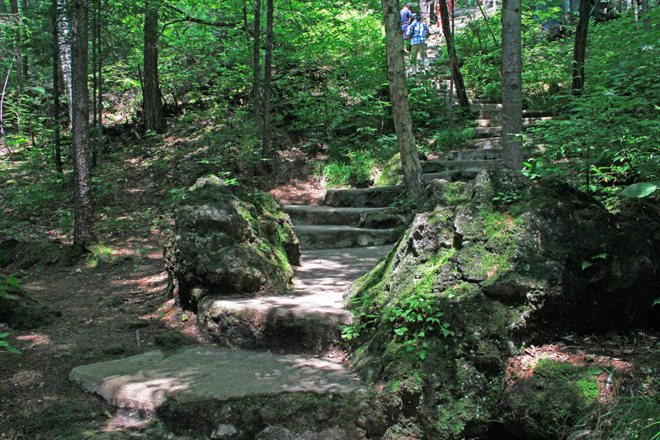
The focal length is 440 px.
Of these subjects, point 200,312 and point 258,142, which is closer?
point 200,312

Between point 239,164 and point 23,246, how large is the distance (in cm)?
431

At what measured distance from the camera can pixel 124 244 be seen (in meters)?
7.38

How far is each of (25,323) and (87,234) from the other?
2.80 metres

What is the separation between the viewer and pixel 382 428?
8.57 ft

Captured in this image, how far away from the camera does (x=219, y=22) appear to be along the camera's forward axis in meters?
12.0

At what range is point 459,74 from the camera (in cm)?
1241

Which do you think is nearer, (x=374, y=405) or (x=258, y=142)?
(x=374, y=405)

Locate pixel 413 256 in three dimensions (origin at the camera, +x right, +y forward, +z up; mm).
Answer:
(681, 3568, -295)

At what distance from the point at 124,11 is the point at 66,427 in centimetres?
933

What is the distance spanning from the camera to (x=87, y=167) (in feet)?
21.1

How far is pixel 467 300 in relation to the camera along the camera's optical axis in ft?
9.70

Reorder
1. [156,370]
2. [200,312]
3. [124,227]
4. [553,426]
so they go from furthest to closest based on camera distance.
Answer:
[124,227], [200,312], [156,370], [553,426]

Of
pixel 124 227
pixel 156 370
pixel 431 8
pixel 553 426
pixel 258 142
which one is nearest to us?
pixel 553 426

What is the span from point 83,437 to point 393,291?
7.36ft

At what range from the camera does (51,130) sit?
30.3 feet

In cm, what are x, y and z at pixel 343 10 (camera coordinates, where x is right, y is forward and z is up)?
(39, 1259, 601)

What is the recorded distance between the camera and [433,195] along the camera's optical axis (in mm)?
3895

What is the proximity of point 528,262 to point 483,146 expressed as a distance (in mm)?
7383

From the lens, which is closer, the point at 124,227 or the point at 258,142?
the point at 124,227

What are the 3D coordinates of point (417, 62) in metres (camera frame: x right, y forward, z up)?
(2.51, 12.65, 4.54)

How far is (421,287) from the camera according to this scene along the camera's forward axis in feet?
10.5

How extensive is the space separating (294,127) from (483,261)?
8992mm
